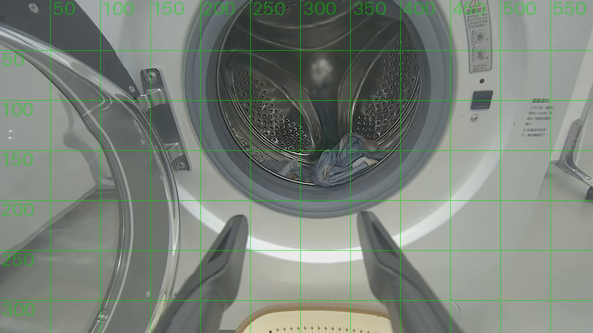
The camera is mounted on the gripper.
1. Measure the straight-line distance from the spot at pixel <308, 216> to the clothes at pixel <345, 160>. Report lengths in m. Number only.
0.108
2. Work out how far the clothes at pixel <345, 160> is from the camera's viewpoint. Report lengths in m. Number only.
0.419
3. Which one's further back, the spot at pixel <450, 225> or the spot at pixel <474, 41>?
spot at pixel <450, 225>
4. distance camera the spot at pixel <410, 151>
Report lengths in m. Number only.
0.389
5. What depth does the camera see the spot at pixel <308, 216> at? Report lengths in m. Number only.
0.449
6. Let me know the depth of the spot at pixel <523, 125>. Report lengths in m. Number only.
0.332
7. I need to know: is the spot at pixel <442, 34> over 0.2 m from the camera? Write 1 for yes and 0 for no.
1
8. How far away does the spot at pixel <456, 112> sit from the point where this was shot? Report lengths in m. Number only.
0.357
